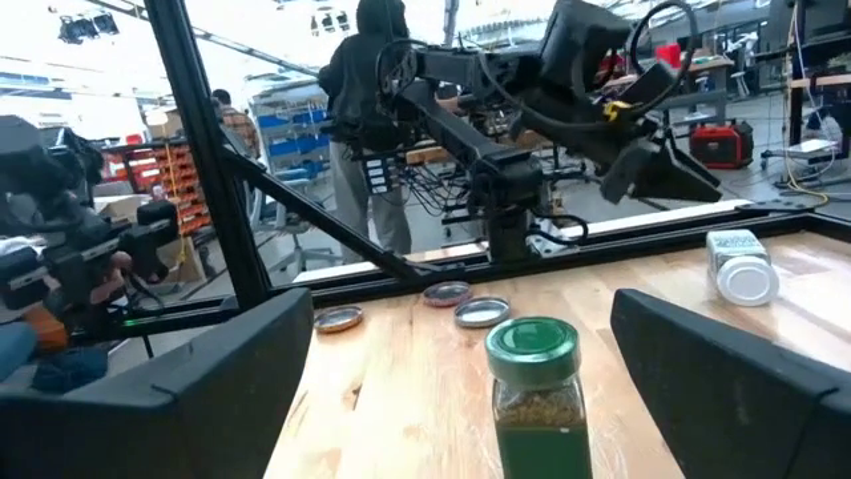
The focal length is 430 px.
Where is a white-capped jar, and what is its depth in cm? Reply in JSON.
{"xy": [742, 273], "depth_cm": 38.7}
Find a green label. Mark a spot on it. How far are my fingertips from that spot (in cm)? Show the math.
Where the fingertips would meet: at (464, 311), depth ≈ 10.9 cm
Green label: at (545, 453), depth ≈ 19.9 cm
Ahead = object depth - fingertip depth = 19.9 - 10.9 = 9.0 cm
Right of the fingertips ≈ 4.6 cm
Down from the fingertips ≈ 8.1 cm
Total distance = √(ahead² + right² + down²) = √(9.0² + 4.6² + 8.1²) = 13.0 cm
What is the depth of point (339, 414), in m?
0.355
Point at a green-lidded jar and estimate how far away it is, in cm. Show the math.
Position in the image: (533, 343)
Edges: (494, 404), (581, 395)
Span in pixels = √((581 - 494)² + (404 - 395)²) = 87 px
Physical span ≈ 4.0 cm
Distance = focal length × physical span / span in pixels = 430 × 4.0 / 87 = 19.8 cm
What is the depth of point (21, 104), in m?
4.113
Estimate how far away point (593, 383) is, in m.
0.332
